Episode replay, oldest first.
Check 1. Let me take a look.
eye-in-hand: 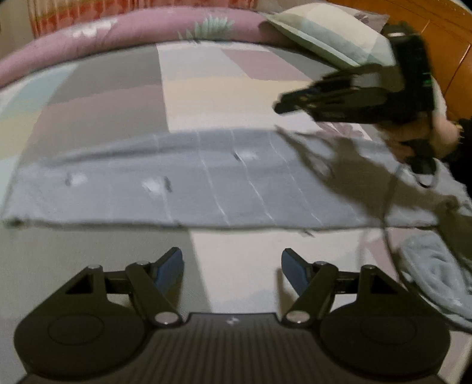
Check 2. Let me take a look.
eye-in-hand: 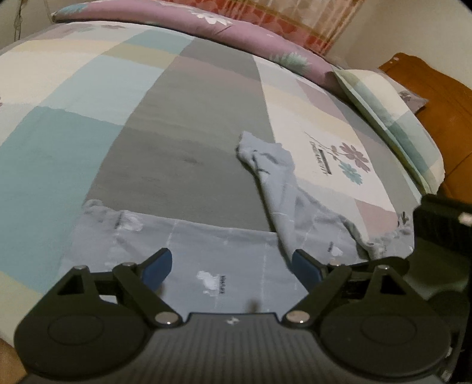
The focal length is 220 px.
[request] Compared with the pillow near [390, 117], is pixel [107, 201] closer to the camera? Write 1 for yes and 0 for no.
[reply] 1
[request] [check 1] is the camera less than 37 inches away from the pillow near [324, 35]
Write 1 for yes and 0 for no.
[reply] 1
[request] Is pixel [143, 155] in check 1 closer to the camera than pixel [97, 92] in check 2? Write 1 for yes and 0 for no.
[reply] 1
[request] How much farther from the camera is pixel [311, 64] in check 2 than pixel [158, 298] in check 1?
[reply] 29.7 inches.
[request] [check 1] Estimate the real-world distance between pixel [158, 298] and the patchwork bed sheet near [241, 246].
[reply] About 4.8 inches.
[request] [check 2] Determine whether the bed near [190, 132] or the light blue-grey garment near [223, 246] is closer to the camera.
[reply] The light blue-grey garment.
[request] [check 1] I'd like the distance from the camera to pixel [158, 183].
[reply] About 8.6 inches.
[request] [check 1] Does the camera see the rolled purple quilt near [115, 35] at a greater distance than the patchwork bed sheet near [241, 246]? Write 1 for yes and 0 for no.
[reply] 1
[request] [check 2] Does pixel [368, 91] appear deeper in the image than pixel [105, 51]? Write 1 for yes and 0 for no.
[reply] 1
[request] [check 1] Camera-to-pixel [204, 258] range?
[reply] About 7.0 inches.
